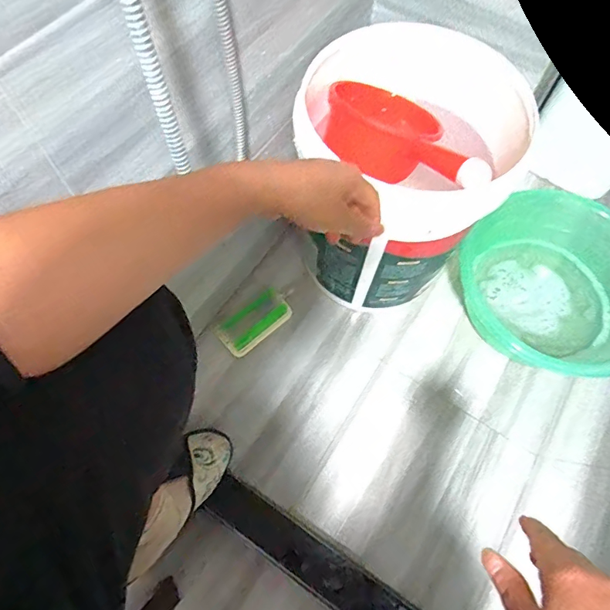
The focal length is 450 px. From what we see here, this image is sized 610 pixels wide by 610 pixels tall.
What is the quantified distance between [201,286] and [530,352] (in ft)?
1.831

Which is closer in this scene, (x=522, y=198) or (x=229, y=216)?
(x=229, y=216)

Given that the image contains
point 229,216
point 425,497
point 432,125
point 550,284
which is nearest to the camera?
point 229,216

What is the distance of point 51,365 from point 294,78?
0.513 meters

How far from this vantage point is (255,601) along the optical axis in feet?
2.122

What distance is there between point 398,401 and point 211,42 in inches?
23.08

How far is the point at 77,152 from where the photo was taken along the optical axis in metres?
0.386

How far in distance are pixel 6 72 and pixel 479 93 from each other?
2.000 ft

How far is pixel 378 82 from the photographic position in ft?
2.142

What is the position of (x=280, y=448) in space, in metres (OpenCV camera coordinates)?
(-0.040, 0.233, 0.733)

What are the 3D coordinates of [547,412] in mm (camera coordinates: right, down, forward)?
(391, 174, 727)

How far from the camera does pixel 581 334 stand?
2.465 ft

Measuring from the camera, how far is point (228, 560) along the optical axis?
65.8 cm

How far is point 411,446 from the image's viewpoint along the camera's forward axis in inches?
28.77

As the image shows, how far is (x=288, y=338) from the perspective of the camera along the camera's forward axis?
809 millimetres

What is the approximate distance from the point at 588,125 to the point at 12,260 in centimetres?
93.5

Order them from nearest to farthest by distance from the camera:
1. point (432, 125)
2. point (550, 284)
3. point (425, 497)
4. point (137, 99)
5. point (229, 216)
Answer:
point (229, 216), point (137, 99), point (432, 125), point (425, 497), point (550, 284)

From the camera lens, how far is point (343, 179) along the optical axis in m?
0.354

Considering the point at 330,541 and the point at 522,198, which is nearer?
the point at 330,541

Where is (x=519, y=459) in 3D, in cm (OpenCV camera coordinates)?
(33.7, 24.2, 70.8)

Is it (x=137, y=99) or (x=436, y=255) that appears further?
(x=436, y=255)

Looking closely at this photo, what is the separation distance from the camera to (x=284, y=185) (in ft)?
1.060

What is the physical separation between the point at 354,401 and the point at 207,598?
358 mm
